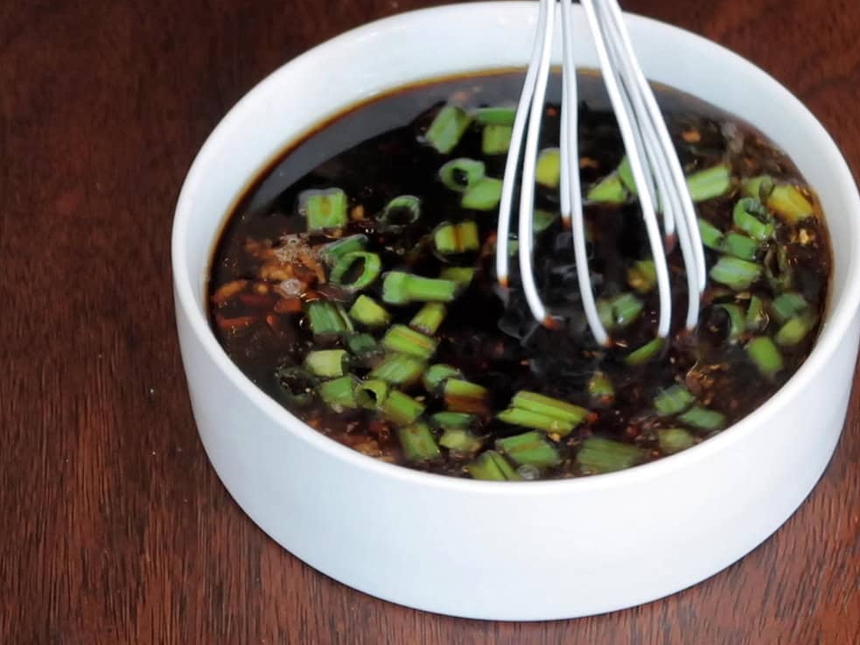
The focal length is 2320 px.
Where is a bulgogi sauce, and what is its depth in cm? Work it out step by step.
Position in the image: (499, 315)
Opposite edges: (209, 286), (826, 290)
Span in the image = sqrt((826 - 209)^2 + (290 - 286)^2) = 617 px
True span ≈ 13.3 cm
Distance = focal length * true span / span in the image = 2320 * 13.3 / 617 = 50.0 cm
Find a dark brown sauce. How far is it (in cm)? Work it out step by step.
Position in the image: (486, 311)
Opposite edges: (217, 244), (822, 295)
Span in the image = sqrt((822 - 217)^2 + (295 - 244)^2) = 607 px
True span ≈ 13.3 cm
Distance = focal length * true span / span in the image = 2320 * 13.3 / 607 = 50.8 cm
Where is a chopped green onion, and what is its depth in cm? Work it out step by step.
Position in the image: (542, 413)
Opposite edges: (498, 414), (584, 417)
Span in the image = sqrt((584 - 498)^2 + (417 - 414)^2) = 86 px
True span ≈ 1.8 cm
Distance = focal length * true span / span in the image = 2320 * 1.8 / 86 = 48.6 cm
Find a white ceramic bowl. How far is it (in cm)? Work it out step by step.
Position in the image: (540, 516)
Opposite edges: (178, 222), (802, 495)
Span in the image = sqrt((802 - 178)^2 + (495 - 222)^2) = 681 px
True span ≈ 13.5 cm
Distance = focal length * true span / span in the image = 2320 * 13.5 / 681 = 46.0 cm
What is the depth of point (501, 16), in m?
0.542
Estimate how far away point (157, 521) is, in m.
0.484
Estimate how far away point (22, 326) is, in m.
0.525
